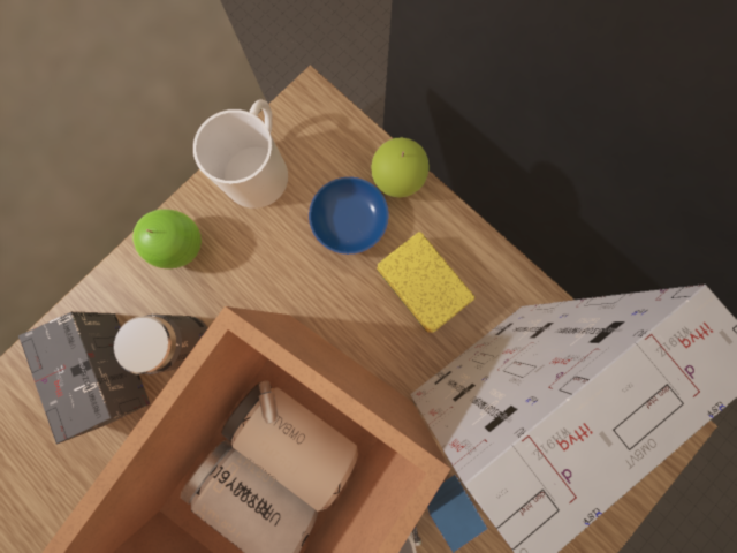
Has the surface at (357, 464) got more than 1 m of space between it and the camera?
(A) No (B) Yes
(A)
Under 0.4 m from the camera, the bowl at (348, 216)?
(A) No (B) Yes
(A)
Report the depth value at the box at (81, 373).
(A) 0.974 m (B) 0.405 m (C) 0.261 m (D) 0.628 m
(B)
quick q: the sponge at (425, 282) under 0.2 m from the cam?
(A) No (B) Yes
(A)
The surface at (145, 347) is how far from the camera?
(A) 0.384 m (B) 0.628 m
(A)
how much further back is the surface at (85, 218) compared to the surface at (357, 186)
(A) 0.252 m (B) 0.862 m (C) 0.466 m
(A)
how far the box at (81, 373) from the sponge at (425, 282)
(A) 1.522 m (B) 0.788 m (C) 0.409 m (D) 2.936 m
(C)
